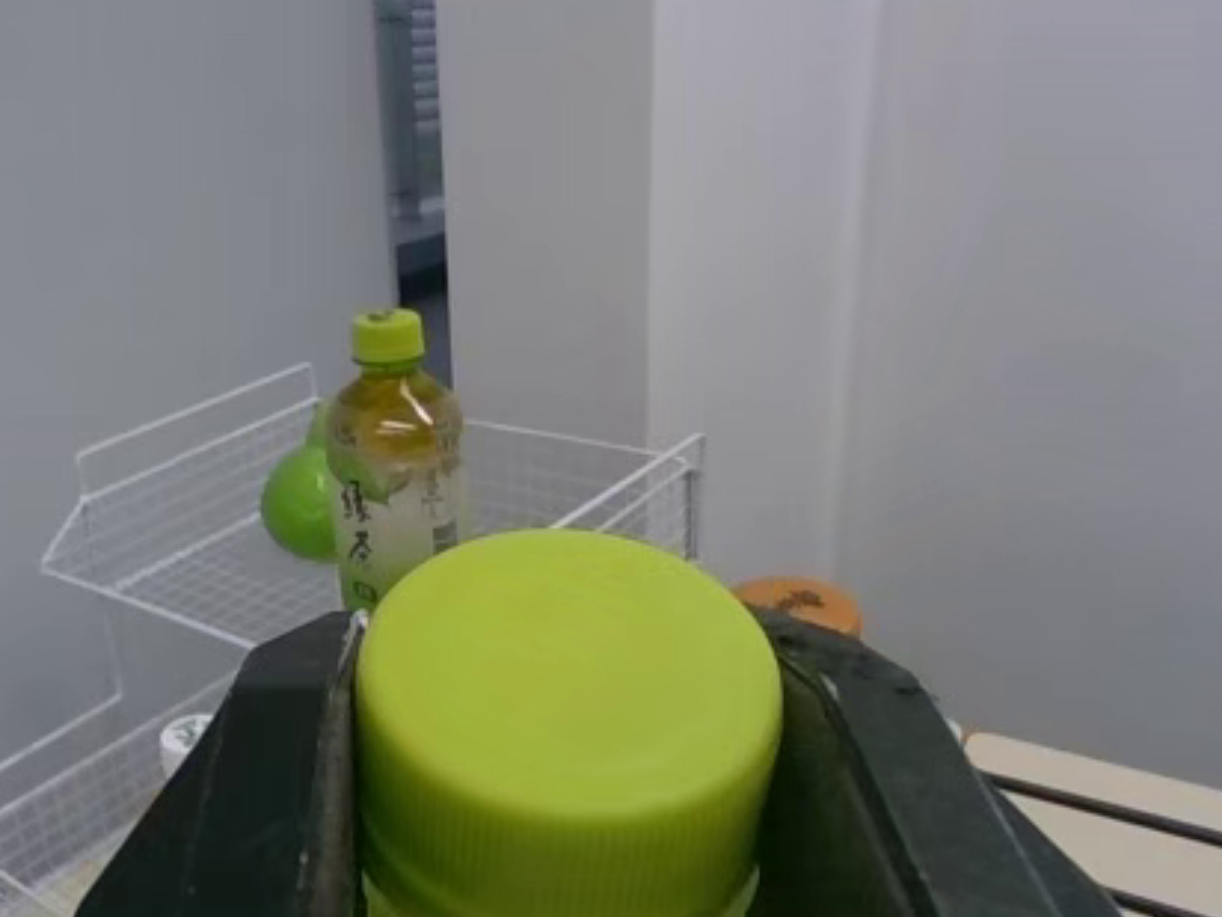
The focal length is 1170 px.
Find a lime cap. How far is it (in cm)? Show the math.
Location: (565, 689)
Edge pixels: (360, 764), (772, 764)
Apparent size = 772 - 360 = 412 px
Actual size ~ 2.8 cm
Distance from the camera = focal length * actual size / apparent size = 1170 * 2.8 / 412 = 8.0 cm
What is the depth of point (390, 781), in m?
0.08
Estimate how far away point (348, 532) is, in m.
0.52
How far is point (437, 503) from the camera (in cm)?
50.3
